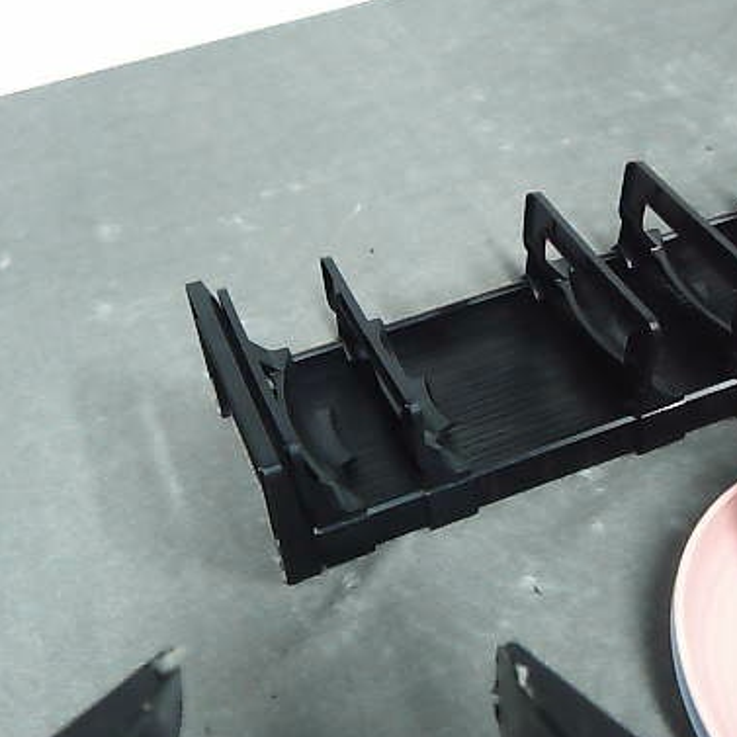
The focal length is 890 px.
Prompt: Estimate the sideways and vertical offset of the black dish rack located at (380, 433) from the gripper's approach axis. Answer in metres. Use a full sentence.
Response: In the tool frame, pointing the fingers straight at the black dish rack located at (380, 433) calls for a shift of 0.018 m to the right and 0.064 m down.

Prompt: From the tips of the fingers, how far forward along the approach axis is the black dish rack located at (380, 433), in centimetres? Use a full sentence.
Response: To be level with the black dish rack located at (380, 433), the gripper must still advance 29.6 cm.

